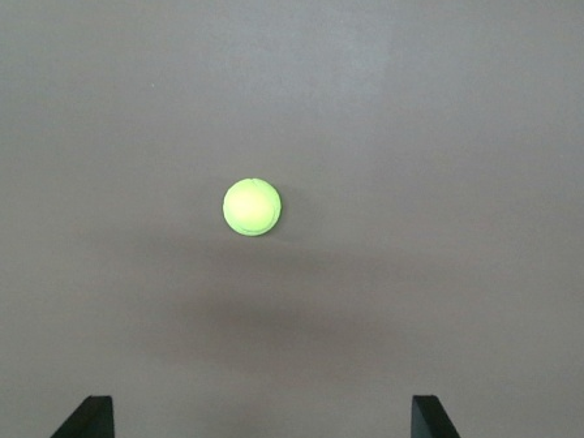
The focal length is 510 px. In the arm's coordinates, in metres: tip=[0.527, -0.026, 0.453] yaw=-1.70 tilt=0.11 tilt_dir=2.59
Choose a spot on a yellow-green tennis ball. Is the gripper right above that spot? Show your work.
Yellow-green tennis ball: pixel (253, 201)
Spot straight below the gripper: (305, 192)
Offset right in the image ≈ -0.055 m
Offset up in the image ≈ -0.001 m
Image right, in the arm's axes = (cos(yaw), sin(yaw)) = (cos(-1.70), sin(-1.70)) = (-0.129, -0.992)
Image up, in the arm's axes = (-sin(yaw), cos(yaw)) = (0.992, -0.129)
Move = offset right × image right + offset up × image up = -0.055 × (-0.129, -0.992) + (-0.001) × (0.992, -0.129) = (0.006, 0.055) m
Goal = tip + move = (0.527, -0.026) + (0.006, 0.055) = (0.533, 0.029) m
Distance to move = √(0.006² + 0.055²) = 0.055 m
Lined up (within 0.02 m)? 0.055 ≥ 0.02, so no
